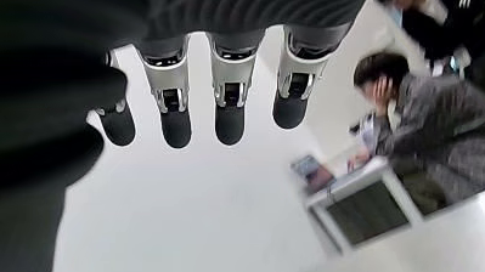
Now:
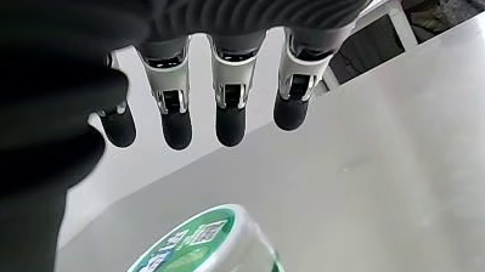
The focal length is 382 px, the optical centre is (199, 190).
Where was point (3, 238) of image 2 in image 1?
on the gripper
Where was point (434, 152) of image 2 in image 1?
out of view
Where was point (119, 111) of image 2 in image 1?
on the gripper
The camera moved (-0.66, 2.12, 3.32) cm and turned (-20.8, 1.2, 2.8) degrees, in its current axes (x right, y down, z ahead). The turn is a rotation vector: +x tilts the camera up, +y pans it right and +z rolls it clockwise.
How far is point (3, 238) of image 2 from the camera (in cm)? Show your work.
In image 1: it moves with the camera, so can't triangulate
Depth by eye ≈ 6.3 cm
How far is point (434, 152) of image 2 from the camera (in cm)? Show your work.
In image 1: out of view, so can't triangulate
Depth by eye ≈ 26.2 cm
